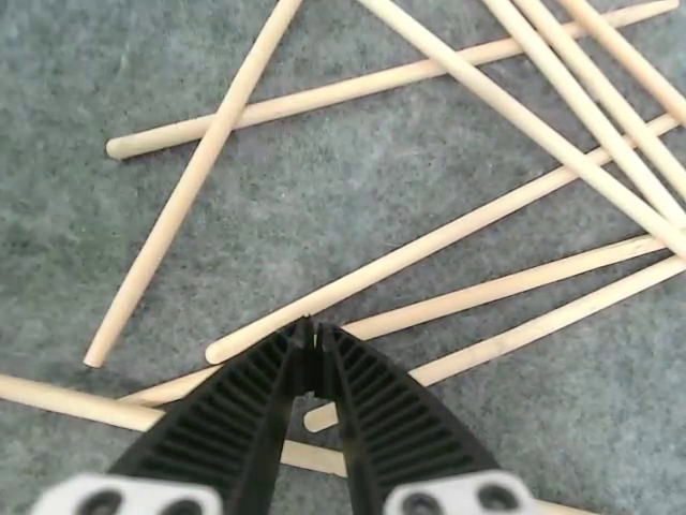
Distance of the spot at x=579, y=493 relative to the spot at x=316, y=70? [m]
0.152m
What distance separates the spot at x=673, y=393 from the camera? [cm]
15.3cm
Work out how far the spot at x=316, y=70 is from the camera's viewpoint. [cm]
15.4cm
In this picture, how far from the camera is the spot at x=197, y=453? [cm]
8.2cm
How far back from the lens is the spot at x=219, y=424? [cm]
9.0cm
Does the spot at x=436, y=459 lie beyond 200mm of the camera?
no
